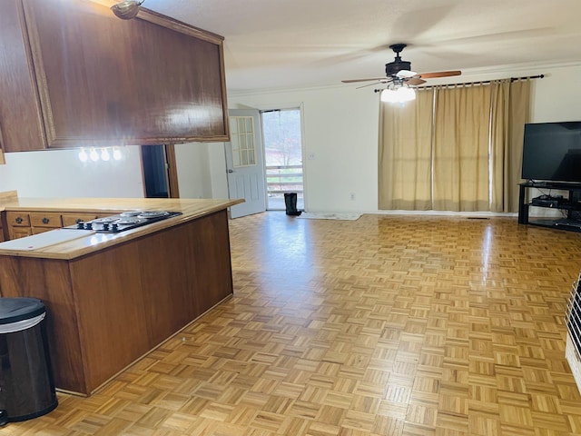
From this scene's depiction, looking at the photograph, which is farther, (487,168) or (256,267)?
(487,168)

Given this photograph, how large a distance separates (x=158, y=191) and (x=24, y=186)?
252 centimetres

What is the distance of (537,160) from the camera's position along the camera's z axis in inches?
216

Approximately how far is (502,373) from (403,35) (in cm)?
273

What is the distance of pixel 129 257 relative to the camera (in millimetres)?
2529

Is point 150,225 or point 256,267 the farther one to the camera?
point 256,267

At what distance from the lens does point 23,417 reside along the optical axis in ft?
6.72

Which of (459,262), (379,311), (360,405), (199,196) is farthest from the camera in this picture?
(199,196)

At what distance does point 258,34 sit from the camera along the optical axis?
336cm

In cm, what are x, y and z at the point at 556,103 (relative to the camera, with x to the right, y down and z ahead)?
(363, -157, 571)

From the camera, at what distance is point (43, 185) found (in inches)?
196

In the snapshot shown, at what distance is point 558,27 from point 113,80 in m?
3.56

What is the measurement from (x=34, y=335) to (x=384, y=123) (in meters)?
5.64

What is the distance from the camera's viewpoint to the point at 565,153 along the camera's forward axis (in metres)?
5.28

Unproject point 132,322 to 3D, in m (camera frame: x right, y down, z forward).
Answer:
(-0.96, 0.63, 2.54)

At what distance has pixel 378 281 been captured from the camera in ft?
12.4

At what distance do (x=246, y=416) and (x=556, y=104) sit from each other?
5890mm

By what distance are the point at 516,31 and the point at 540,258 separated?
219 cm

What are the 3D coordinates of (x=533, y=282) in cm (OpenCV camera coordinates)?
(207, 55, 357)

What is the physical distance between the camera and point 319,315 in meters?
3.11

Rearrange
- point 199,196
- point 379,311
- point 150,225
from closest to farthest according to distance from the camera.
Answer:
1. point 150,225
2. point 379,311
3. point 199,196

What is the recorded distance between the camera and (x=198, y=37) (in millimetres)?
3209

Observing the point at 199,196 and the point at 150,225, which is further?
the point at 199,196
